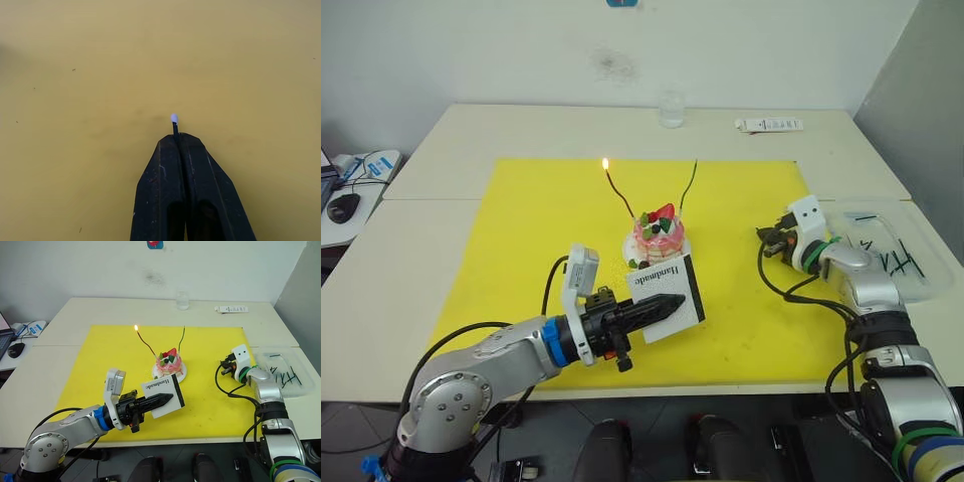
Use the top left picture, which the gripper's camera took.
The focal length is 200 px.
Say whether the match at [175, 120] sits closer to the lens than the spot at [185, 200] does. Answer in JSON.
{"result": false}
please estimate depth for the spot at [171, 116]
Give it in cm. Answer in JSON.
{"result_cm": 11}
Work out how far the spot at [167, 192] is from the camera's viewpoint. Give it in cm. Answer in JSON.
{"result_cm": 6}
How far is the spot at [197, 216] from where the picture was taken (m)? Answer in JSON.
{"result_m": 0.06}
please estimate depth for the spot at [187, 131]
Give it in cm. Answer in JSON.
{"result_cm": 10}
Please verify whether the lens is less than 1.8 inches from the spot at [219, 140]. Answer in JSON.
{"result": false}
